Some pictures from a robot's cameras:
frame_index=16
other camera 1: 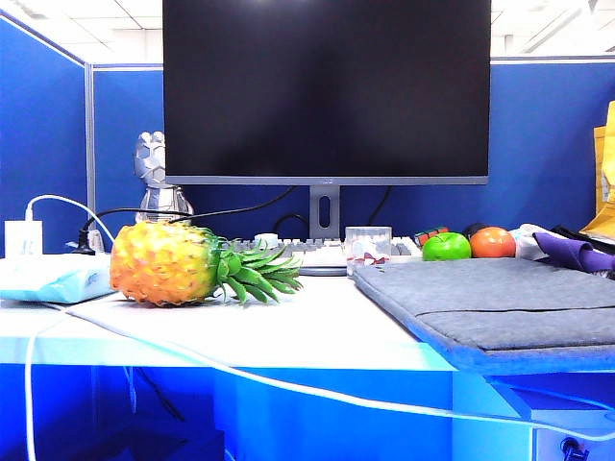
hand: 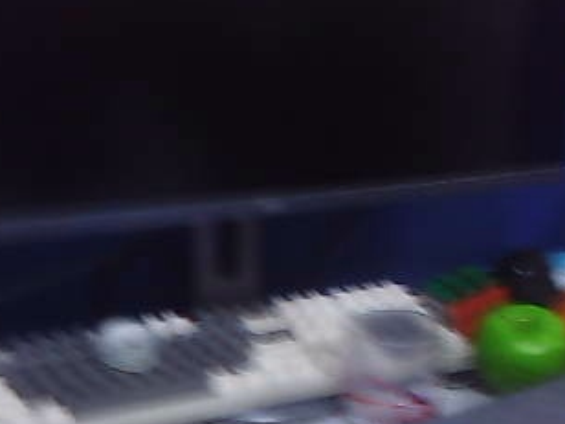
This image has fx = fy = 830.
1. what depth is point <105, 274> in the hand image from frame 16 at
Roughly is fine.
81 cm
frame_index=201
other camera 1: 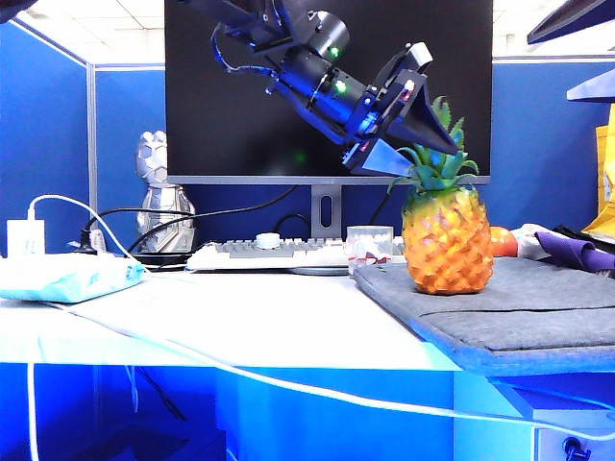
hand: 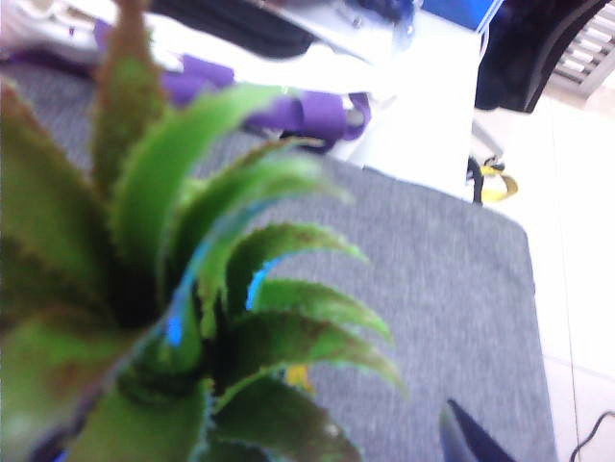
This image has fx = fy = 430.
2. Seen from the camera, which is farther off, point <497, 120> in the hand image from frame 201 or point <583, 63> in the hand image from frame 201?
point <583, 63> in the hand image from frame 201
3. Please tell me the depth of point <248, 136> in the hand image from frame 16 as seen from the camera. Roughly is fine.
68 cm
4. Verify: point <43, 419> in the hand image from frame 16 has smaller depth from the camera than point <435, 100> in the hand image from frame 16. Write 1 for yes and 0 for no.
1
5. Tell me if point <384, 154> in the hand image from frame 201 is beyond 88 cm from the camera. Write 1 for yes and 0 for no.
0
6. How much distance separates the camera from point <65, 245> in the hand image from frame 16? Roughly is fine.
78 cm
